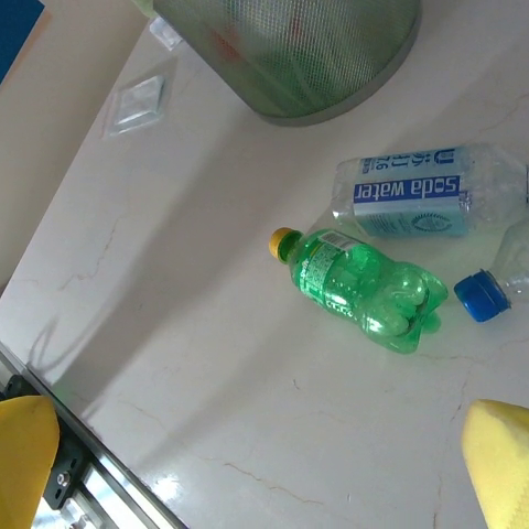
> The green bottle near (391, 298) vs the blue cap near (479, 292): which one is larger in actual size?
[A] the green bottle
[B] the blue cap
[A] the green bottle
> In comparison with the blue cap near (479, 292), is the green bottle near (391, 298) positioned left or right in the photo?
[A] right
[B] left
[B] left
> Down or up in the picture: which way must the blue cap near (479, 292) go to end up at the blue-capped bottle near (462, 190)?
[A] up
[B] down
[A] up
